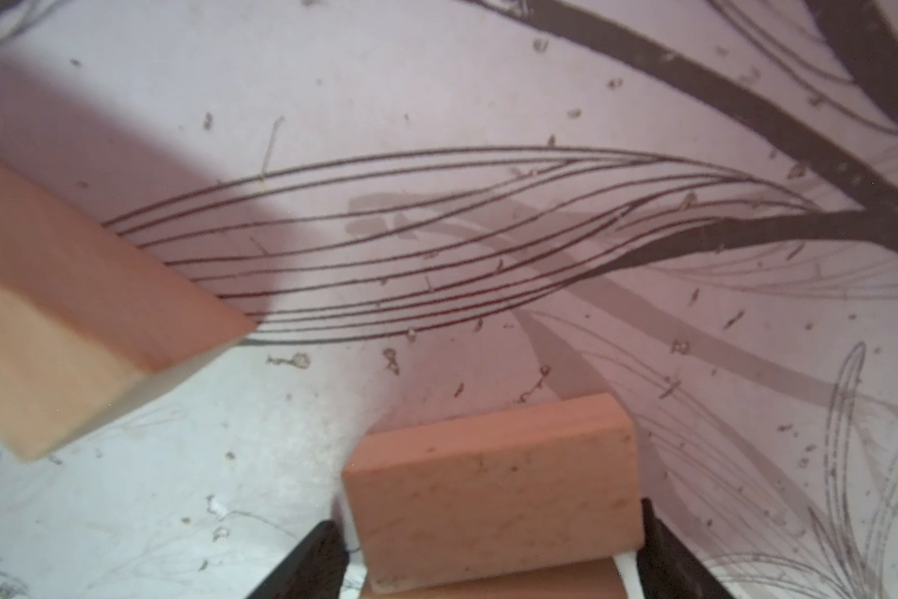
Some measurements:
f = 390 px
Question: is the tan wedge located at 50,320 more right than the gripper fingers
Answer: no

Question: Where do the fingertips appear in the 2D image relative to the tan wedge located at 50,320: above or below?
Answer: The fingertips appear below the tan wedge located at 50,320 in the 2D image.

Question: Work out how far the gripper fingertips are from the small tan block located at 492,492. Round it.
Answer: I'd put it at 1 in.

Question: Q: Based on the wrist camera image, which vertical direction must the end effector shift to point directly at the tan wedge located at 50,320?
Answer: Up, toward the tan wedge located at 50,320.

